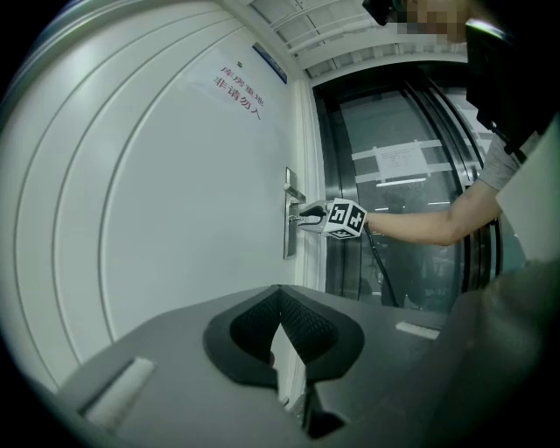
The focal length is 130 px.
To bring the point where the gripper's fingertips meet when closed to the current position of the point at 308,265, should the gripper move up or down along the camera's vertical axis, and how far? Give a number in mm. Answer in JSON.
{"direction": "down", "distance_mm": 114}

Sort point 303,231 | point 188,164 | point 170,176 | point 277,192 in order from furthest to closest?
point 303,231, point 277,192, point 188,164, point 170,176

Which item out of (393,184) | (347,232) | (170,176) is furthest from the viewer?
(393,184)

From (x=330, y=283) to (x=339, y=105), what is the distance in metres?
1.392

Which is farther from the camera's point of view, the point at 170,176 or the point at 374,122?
the point at 374,122

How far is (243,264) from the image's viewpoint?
299 millimetres

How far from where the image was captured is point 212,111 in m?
0.230

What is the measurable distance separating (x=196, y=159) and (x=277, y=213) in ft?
0.874

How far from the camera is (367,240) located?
67.6 centimetres

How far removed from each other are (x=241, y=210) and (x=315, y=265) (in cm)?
37.2

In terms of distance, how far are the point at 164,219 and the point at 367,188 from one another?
3.041ft

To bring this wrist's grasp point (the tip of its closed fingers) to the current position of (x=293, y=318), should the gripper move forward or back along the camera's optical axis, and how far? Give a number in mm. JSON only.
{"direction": "back", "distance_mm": 27}

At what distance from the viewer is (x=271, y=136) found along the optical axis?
0.403 metres

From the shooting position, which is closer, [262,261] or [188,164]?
[188,164]

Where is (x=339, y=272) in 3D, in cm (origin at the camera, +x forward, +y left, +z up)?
(68.9, -35.5, -29.1)

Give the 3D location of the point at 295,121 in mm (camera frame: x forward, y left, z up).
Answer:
(556, -85, 498)

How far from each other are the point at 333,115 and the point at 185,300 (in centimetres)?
139.2

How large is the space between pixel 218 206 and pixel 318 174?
48.8cm

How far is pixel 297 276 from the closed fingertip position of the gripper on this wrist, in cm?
39.0

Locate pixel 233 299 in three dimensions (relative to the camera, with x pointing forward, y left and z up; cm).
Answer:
(7.8, 3.0, -5.2)

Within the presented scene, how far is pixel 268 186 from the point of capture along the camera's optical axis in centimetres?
38.2

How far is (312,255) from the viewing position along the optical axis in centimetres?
50.3

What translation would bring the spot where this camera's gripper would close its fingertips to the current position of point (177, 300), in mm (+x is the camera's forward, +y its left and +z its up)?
(65, 182, -83)

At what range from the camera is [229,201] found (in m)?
0.277

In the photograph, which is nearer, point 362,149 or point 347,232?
point 347,232

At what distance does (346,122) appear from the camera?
816 millimetres

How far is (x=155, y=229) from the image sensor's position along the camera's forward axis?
0.161 m
